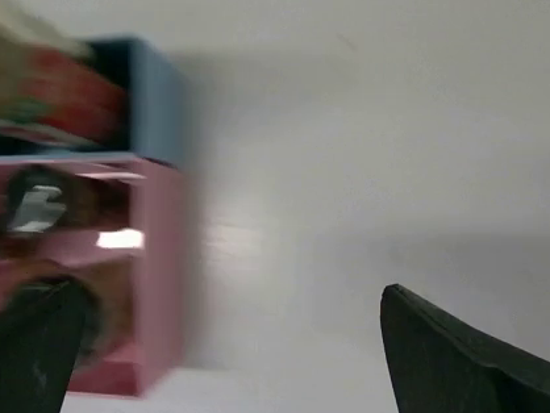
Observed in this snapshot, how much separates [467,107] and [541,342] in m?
0.16

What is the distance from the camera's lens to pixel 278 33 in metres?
0.37

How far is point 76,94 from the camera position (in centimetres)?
27.3

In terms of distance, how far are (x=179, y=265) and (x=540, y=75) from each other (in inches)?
10.88

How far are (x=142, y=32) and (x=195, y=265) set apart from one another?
0.18 metres

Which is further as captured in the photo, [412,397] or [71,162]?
[71,162]

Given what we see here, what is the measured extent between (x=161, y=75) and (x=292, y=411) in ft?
0.83

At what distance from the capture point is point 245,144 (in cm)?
37.2

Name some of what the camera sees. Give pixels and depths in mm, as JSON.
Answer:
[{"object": "pink tray", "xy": [157, 297], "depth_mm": 335}, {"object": "red-label bottle", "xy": [15, 80], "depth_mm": 229}, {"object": "blue tray", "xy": [154, 100], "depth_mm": 338}]

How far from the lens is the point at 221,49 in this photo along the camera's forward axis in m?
0.38

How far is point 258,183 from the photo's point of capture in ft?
1.22

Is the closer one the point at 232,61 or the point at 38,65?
the point at 38,65

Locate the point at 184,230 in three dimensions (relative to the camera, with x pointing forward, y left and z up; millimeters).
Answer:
(377, 67, -18)

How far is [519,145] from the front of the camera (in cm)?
34.7

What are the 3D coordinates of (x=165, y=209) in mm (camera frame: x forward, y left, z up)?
(351, 76, -2)

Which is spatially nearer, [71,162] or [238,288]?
[71,162]

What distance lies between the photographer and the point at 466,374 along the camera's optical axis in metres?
0.09

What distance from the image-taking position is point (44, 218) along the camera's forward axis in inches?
10.88
